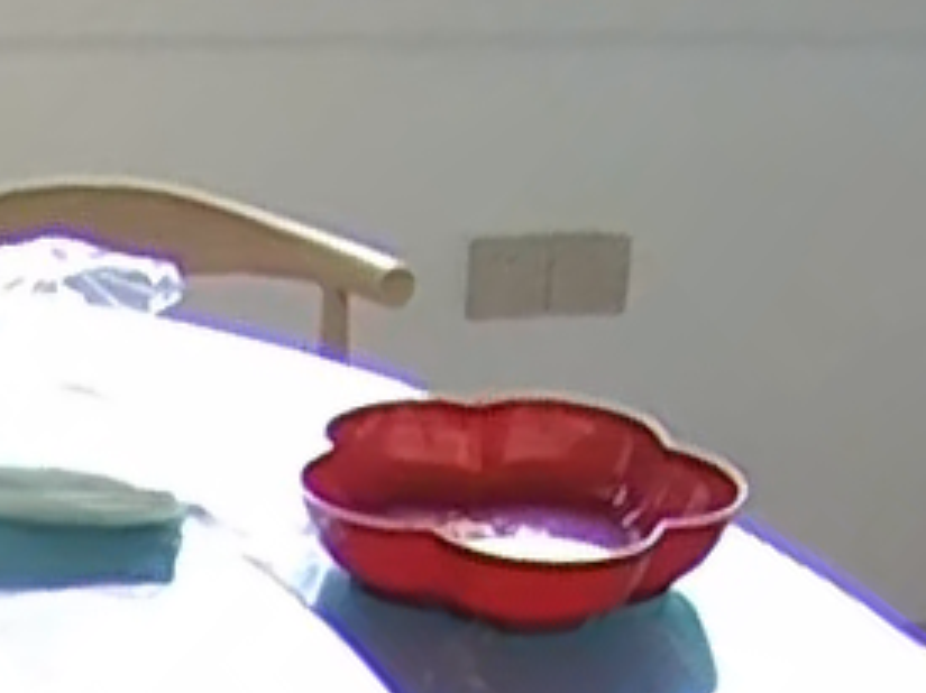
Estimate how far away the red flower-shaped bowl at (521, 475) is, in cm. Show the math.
Edges: (302, 489), (746, 489)
Actual size ≈ 18.1 cm
Size in the image = 746 - 302 = 444 px
Focal length ≈ 2000 px
Depth = focal length × actual size / size in the image = 2000 × 18.1 / 444 = 81.5 cm
